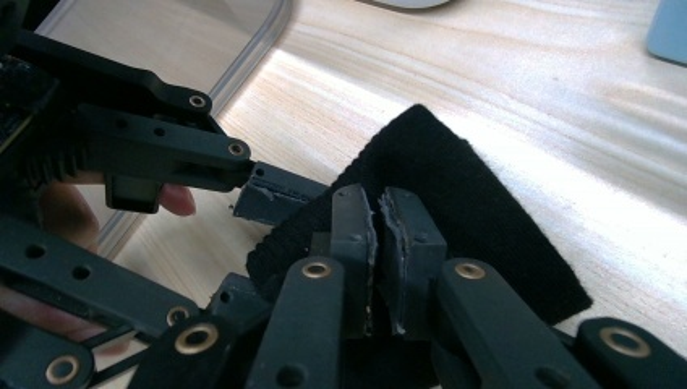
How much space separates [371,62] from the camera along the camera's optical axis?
0.559ft

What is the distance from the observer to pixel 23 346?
0.071 m

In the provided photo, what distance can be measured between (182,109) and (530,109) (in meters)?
0.125

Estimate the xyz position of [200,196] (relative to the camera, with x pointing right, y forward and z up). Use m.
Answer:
(-0.075, 0.185, -0.002)

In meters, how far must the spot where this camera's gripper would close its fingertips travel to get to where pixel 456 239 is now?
0.033

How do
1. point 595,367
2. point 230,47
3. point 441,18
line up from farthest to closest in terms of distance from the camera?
point 230,47
point 441,18
point 595,367

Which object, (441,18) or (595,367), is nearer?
(595,367)

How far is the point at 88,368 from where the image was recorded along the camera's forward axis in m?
0.071

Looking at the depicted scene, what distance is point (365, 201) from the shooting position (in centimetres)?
8.6

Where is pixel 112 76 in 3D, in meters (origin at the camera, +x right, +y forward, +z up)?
(-0.071, 0.108, 0.036)

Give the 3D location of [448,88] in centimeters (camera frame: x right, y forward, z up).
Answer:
(4.4, 14.8, 4.5)

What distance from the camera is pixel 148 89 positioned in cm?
11.3

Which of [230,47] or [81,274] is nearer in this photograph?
[81,274]

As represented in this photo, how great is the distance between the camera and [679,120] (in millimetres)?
110

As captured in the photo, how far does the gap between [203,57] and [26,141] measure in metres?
0.165

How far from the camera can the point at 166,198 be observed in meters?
0.135

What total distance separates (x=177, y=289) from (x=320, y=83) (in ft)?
0.404

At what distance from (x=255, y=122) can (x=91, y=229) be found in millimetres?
93

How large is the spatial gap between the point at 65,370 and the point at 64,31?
0.404 m

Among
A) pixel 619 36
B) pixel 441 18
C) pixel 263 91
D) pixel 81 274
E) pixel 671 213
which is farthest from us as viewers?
pixel 263 91

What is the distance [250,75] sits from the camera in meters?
0.205

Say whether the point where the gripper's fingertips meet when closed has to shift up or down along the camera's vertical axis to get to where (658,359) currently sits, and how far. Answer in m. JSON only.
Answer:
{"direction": "down", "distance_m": 0.016}

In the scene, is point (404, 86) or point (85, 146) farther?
point (404, 86)

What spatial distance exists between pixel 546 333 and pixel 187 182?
4.34 inches

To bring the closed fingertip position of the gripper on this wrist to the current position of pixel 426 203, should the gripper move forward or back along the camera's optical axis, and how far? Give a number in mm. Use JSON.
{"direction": "back", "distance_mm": 24}

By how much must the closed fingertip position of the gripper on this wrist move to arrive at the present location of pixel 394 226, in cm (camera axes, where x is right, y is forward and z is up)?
(0.2, -3.7, 0.0)

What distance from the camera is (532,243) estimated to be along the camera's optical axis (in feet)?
0.278
